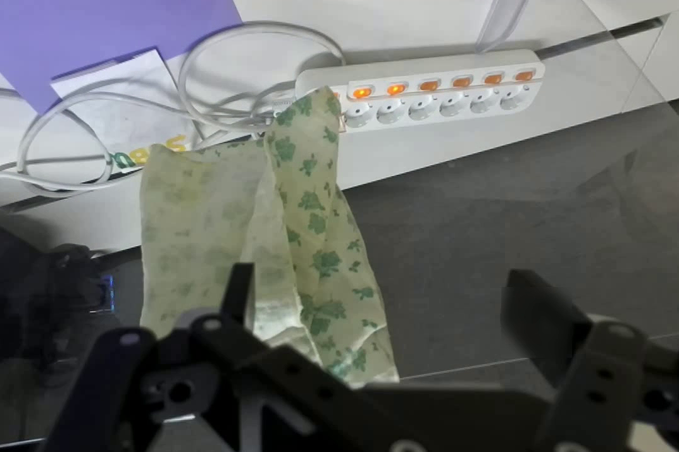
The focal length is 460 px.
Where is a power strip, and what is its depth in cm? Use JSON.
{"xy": [457, 87], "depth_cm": 57.2}
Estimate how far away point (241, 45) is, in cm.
51.7
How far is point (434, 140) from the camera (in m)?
0.68
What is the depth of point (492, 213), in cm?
65.3
